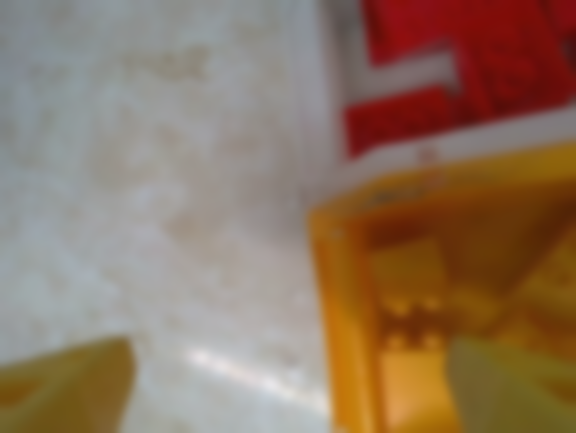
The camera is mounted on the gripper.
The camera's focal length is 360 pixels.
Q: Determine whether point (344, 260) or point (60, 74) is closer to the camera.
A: point (344, 260)
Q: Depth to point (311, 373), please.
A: 19.9 centimetres
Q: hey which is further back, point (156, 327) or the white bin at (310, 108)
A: point (156, 327)
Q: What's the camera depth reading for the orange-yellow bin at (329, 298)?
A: 16.7 centimetres
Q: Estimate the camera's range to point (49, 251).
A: 27.0 centimetres
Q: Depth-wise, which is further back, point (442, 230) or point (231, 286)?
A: point (231, 286)
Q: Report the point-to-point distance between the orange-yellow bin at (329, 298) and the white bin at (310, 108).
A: 9.2 centimetres
